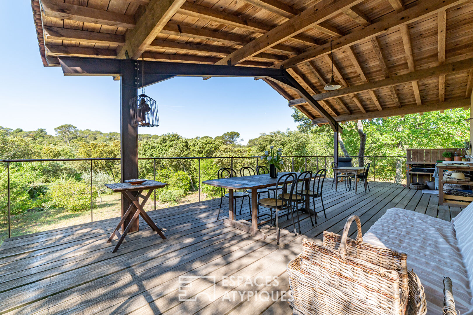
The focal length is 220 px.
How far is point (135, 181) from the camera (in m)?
2.57
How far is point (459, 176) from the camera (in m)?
3.78
